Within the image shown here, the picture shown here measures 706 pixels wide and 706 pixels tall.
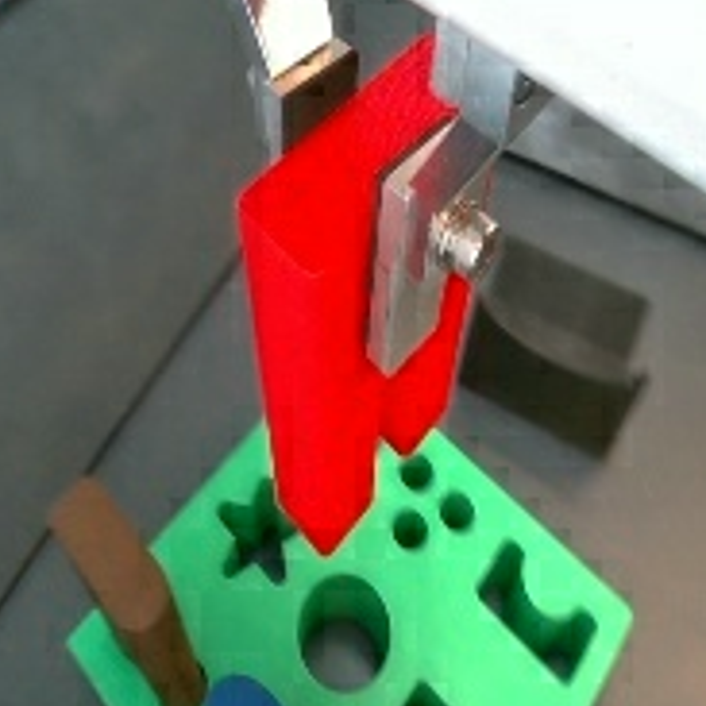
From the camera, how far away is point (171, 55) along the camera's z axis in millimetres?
504

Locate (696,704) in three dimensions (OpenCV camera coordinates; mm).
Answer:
(212, 163, 374)

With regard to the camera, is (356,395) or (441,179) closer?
(441,179)

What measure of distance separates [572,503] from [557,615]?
0.350ft

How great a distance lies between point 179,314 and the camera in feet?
1.598

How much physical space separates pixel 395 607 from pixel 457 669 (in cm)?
4.2

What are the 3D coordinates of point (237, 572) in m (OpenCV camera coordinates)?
(-0.073, 0.105, 0.373)

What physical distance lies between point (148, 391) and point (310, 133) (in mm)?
365

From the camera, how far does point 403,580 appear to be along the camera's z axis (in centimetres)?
35.0

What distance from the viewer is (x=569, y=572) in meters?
0.358

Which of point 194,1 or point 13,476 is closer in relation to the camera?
point 13,476

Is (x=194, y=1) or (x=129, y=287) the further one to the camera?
(x=194, y=1)

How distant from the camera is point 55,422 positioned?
40.8cm

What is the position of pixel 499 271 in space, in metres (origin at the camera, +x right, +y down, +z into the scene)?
(0.123, -0.051, 0.524)

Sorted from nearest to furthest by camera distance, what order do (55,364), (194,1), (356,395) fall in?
(356,395) → (55,364) → (194,1)

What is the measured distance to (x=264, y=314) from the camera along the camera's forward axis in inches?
5.51

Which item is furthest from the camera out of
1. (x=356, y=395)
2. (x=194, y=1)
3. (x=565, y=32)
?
(x=194, y=1)

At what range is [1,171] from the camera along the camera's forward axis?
400 millimetres

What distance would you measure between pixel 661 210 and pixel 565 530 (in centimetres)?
28.3

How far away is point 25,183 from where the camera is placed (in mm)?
410

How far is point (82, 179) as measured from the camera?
1.443 ft

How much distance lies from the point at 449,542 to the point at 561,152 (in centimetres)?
36.4

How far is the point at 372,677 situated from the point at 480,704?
0.244 feet
